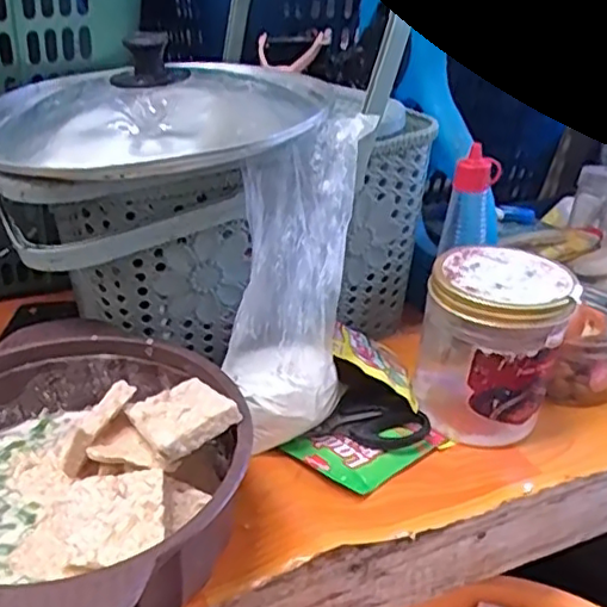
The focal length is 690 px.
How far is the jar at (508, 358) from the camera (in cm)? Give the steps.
Edge pixels: (521, 250), (451, 440)
True size ≈ 13.6 cm
Size in the image = sqrt((521 - 451)^2 + (440 - 250)^2) = 202 px
Distance from the camera = focal length * true size / size in the image = 690 * 13.6 / 202 = 46.5 cm
